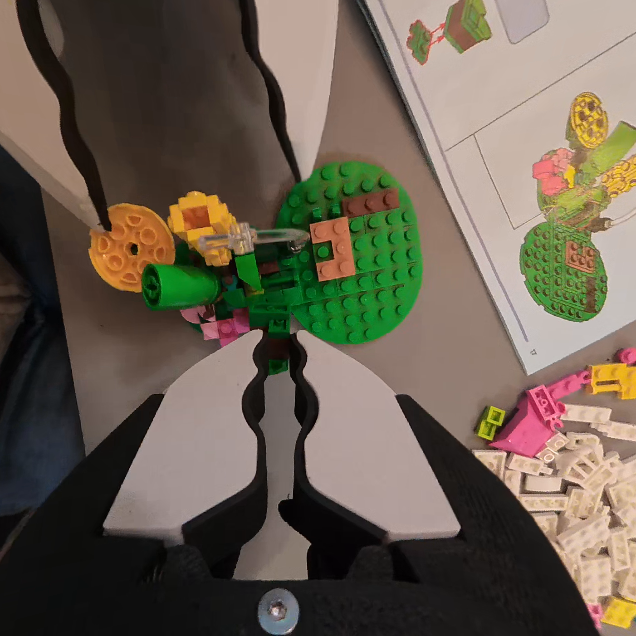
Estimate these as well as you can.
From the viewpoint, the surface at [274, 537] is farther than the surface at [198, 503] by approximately 0.12 meters.
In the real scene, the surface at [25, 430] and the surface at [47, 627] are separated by 0.32 meters, point to point.
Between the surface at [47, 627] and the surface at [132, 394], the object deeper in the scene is the surface at [132, 394].
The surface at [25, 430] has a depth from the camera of 0.28 meters.
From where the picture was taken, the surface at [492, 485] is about 0.07 meters away.
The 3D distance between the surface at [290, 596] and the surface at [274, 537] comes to 0.16 meters.
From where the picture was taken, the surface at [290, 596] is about 0.05 meters away.
